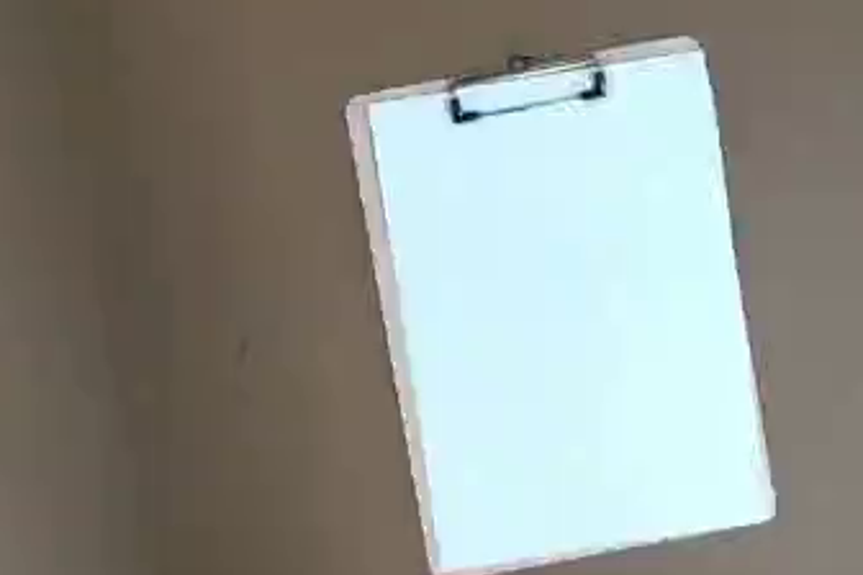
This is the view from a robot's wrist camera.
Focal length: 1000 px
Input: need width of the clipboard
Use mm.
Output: 221 millimeters
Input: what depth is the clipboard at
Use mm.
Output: 618 millimeters
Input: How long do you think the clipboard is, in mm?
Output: 315 millimeters
